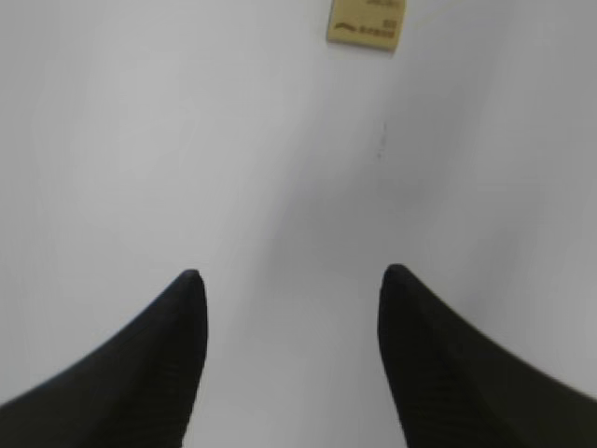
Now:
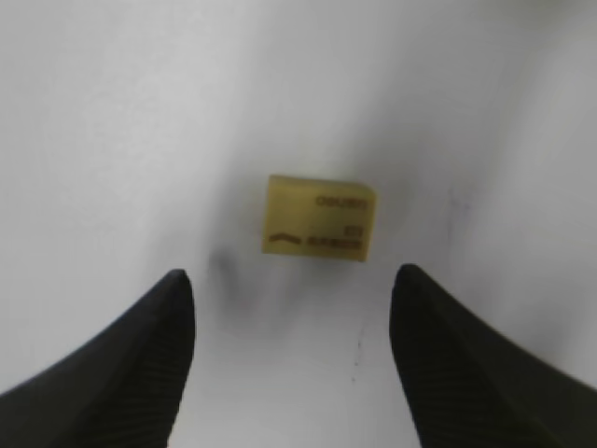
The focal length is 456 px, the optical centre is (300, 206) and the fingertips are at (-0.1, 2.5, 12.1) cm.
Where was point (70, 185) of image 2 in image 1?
out of view
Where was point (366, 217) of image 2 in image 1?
[398, 13]
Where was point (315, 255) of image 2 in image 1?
[364, 40]
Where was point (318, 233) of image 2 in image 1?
[367, 24]
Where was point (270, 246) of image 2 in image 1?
[334, 32]
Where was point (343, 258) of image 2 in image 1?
[382, 43]
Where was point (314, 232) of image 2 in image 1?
[364, 22]
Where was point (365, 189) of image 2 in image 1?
out of view
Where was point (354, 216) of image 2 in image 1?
[390, 12]
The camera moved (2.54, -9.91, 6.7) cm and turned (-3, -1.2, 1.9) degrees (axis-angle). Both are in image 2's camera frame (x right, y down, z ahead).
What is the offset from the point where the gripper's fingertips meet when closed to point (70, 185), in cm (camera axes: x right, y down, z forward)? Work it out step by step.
In image 1: out of view, so can't triangulate
Estimated depth ≈ 13.3 cm
Right of the camera = (x - centre x) · depth / focal length = (70 - 300) · 13.3 / 456 = -6.7 cm
Down from the camera = (y - centre y) · depth / focal length = (185 - 206) · 13.3 / 456 = -0.6 cm
From the fingertips = (right, down, depth) - fingertips = (-6.7, -0.6, 13.3) - (-0.1, 2.5, 12.1) = (-6.6, -3.1, 1.2) cm
Would the fingertips close on that exact spot? no
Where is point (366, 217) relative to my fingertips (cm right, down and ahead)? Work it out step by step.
In image 1: (398, 13)
Lens distortion: small
With the camera's turn undone = (398, 13) rotated by (3, 1.2, -1.9) degrees = (403, -20)
Shift in y = -20 - 217 = -237 px
Pixels from centre = -20 - 206 = -226 px
Depth = (focal length · move down - pixels from centre · move ahead) / shift = (456 · (-9.91) - (-226) · 6.7) / (-237) = (-4518.96 - (-1514.2)) / (-237) = -3004.76 / (-237) = 12.7 cm
Right of the camera = (x - centre x) · depth / focal length = (366 - 300) · 12.7 / 456 = 1.8 cm
Down from the camera = (y - centre y) · depth / focal length = (217 - 206) · 12.7 / 456 = 0.3 cm
From the fingertips = (right, down, depth) - fingertips = (1.8, 0.3, 12.7) - (-0.1, 2.5, 12.1) = (1.9, -2.2, 0.6) cm
Would the fingertips close on that exact spot? no
